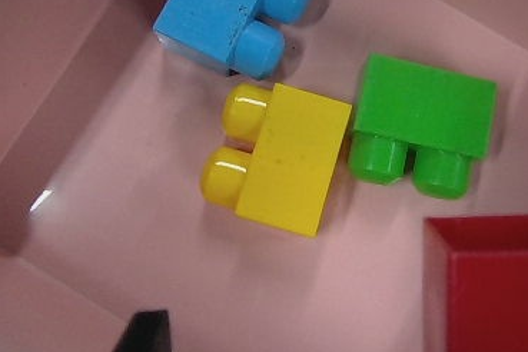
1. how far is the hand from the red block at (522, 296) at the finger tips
Straight-line range from the fingertips to the red block at (522, 296): 47mm.
